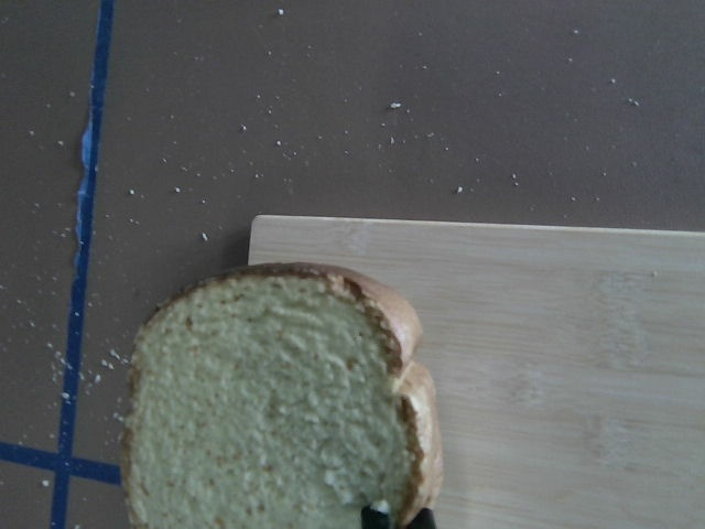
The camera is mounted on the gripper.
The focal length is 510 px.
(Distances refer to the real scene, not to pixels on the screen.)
How far do you reckon pixel (302, 187) is from pixel (540, 359)?
13.5 centimetres.
How far do you reckon pixel (71, 73) is from pixel (60, 81)?
0.8 centimetres.
How far do you reckon pixel (409, 481) is from pixel (28, 82)?
31.1 centimetres.
quick check: pixel (409, 481) or pixel (302, 187) closer to cam?
Pixel (409, 481).
